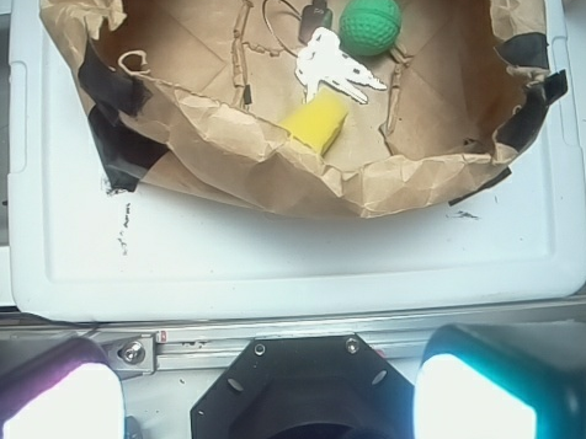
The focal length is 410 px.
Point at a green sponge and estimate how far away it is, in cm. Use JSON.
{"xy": [368, 23], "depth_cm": 25.9}
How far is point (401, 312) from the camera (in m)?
0.28
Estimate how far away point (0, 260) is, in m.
0.30
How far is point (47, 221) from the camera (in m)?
0.29
